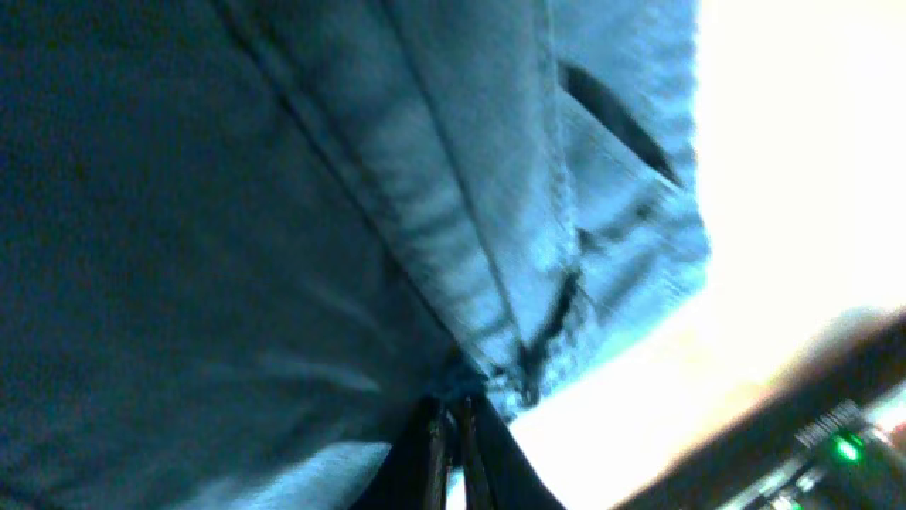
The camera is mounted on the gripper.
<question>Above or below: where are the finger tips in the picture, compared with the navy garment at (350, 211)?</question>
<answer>Below.</answer>
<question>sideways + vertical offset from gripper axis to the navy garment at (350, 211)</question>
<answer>0.8 inches left, 1.6 inches up.</answer>
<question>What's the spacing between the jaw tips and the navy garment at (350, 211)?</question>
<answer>1.9 inches.</answer>
